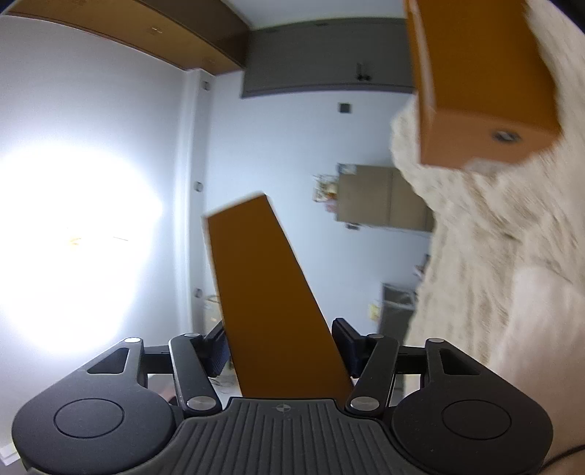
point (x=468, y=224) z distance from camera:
39.9 cm.
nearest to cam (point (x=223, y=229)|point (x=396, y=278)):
Point (x=223, y=229).
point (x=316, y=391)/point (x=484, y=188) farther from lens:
Point (x=484, y=188).
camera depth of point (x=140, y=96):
149.4 cm.
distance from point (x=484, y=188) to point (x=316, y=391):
32.9 cm.
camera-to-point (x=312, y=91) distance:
169.3 cm.
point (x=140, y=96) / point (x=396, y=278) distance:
217.3 cm.
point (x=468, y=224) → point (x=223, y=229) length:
44.0 cm.
